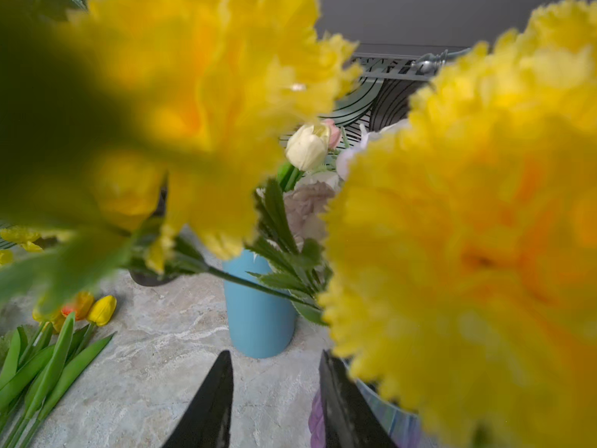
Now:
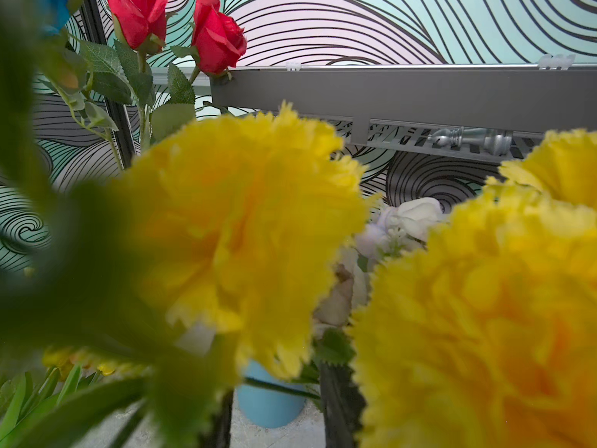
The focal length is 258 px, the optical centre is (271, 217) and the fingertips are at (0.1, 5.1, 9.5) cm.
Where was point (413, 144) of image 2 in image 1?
[397, 72]
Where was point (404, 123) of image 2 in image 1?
[388, 55]
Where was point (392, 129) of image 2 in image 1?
[376, 60]
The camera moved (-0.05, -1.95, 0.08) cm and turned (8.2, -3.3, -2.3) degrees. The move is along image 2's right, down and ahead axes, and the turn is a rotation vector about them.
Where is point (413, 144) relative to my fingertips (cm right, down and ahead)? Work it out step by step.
Same point in image 1: (397, 72)
Lens distortion: small, but non-square pixels can throw off triangulation
Estimated depth ≈ 23.4 cm
Right of the camera ≈ 12.9 cm
Down from the camera ≈ -6.2 cm
From the fingertips = (right, down, depth) - fingertips = (12.9, -6.2, 23.4) - (0.1, 5.1, 9.5) = (12.8, -11.3, 13.9) cm
Would the fingertips close on that exact spot? no
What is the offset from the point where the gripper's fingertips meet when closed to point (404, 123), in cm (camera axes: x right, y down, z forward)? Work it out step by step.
Same point in image 1: (388, 55)
Lens distortion: small, but non-square pixels can throw off triangulation
Estimated depth ≈ 22.6 cm
Right of the camera ≈ 11.6 cm
Down from the camera ≈ -7.7 cm
From the fingertips = (right, down, depth) - fingertips = (11.6, -7.7, 22.6) - (0.1, 5.1, 9.5) = (11.5, -12.8, 13.1) cm
Would the fingertips close on that exact spot? no
